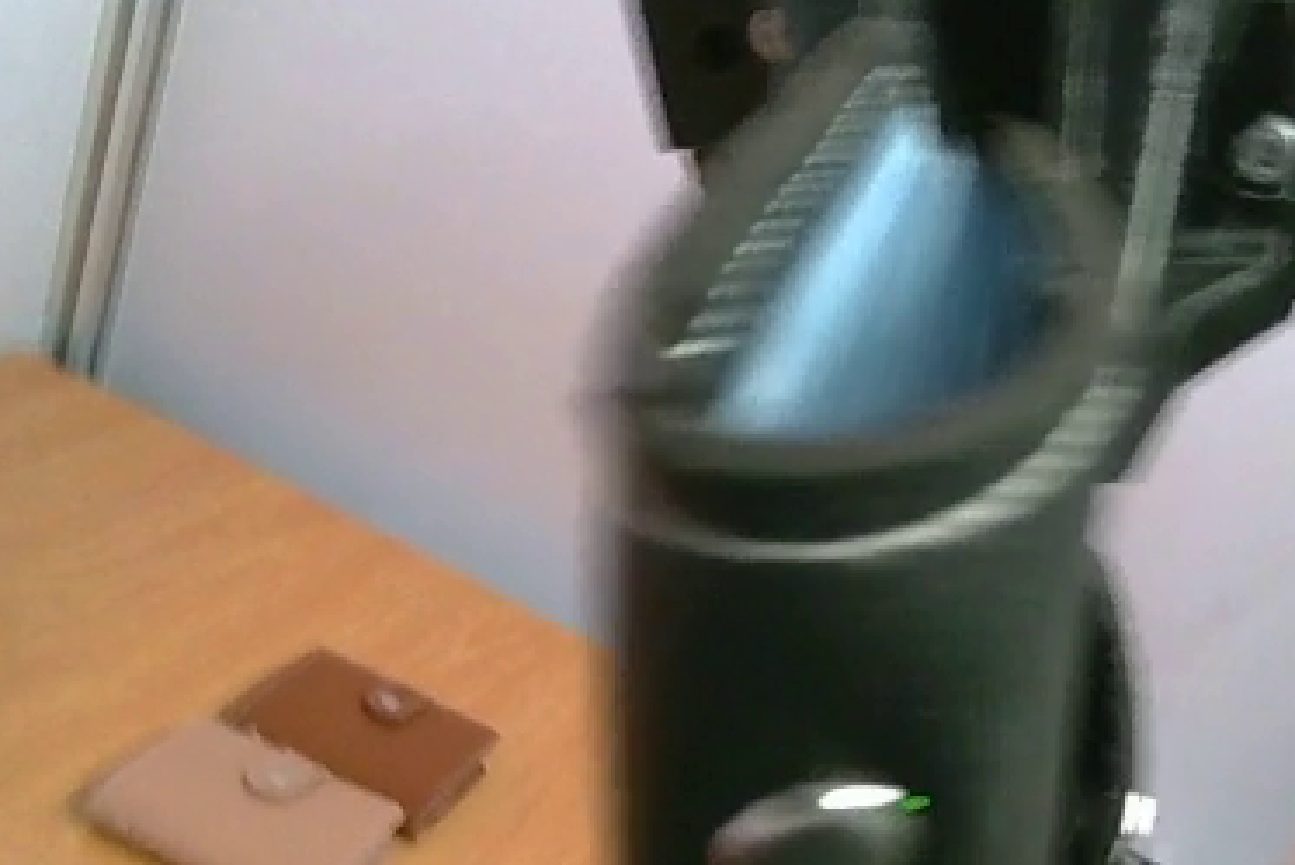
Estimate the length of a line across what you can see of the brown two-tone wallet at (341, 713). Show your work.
True span ≈ 11.0 cm
Edges: (274, 671), (462, 790)
Span in pixels = √((462 - 274)² + (790 - 671)²) = 222 px
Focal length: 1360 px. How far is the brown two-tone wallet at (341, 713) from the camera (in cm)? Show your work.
Depth = focal length × true span / span in pixels = 1360 × 11.0 / 222 = 67.4 cm
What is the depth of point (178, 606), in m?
0.692
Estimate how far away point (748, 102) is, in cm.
17.8
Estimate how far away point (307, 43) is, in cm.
79.2
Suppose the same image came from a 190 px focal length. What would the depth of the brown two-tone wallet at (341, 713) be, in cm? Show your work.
Depth = focal length × true span / span in pixels = 190 × 11.0 / 222 = 9.4 cm
